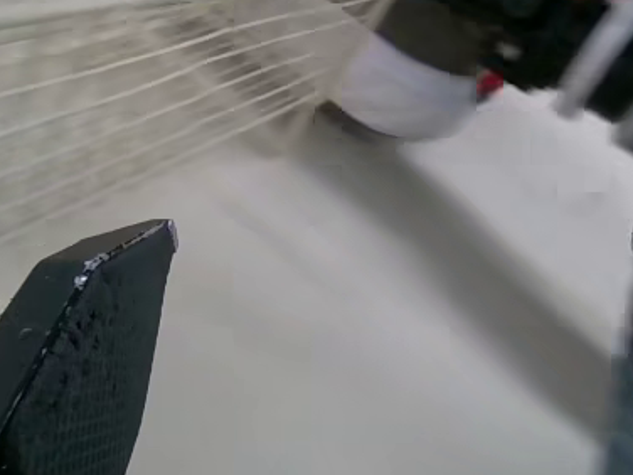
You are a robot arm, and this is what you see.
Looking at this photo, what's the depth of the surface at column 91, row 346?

0.073 m

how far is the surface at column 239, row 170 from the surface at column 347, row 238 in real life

0.051 m

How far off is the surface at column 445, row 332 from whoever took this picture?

0.260 m

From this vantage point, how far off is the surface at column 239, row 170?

0.261 m

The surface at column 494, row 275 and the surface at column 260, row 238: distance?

0.114 m

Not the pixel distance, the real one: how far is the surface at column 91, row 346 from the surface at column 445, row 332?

0.203 m

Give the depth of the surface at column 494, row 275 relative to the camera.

0.297 m

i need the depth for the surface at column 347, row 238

0.268 m

